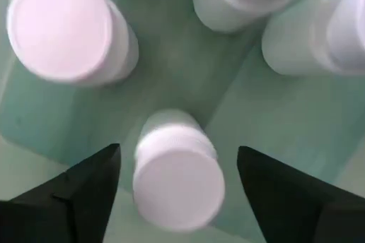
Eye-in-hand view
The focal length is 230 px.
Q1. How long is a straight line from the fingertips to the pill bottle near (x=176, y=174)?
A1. approximately 0.022 m

